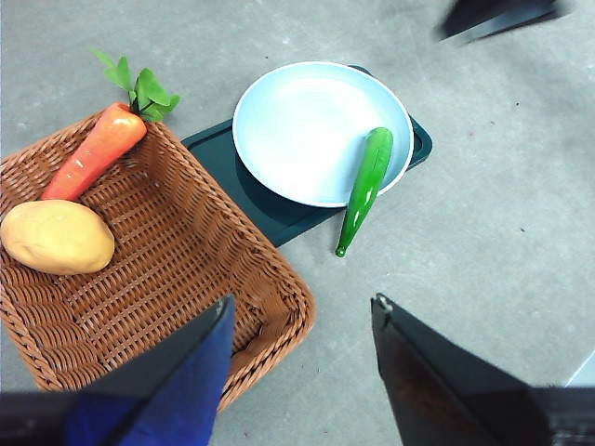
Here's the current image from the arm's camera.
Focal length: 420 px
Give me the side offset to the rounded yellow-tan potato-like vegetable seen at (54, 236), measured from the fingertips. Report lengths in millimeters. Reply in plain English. Seen from the wrist camera, the rounded yellow-tan potato-like vegetable seen at (54, 236) is offset from the fingertips by 202 mm to the left.
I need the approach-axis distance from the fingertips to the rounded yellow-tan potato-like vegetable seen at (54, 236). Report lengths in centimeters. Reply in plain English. The along-axis distance from the fingertips to the rounded yellow-tan potato-like vegetable seen at (54, 236) works out to 20.2 cm.
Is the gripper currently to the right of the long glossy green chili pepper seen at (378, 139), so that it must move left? nope
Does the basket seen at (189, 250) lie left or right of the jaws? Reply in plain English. The basket seen at (189, 250) is positioned to the gripper's left.
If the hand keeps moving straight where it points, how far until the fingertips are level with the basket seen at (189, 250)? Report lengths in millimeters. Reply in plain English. Along the gripper's pointing direction, the basket seen at (189, 250) lies ahead of the fingertips by 256 mm.
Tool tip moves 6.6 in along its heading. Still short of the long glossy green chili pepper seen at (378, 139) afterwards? yep
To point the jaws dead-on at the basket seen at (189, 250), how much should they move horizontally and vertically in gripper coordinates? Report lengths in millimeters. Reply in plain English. The in-plane displacement from the gripper axis to the basket seen at (189, 250) amounts to 111 mm to the left and 94 mm down.
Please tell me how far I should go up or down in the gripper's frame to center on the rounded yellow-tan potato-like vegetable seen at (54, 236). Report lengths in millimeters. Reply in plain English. The up/down offset of the rounded yellow-tan potato-like vegetable seen at (54, 236) from the tool axis, in the gripper's frame, is 58 mm down.
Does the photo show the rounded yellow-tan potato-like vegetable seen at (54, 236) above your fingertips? Yep.
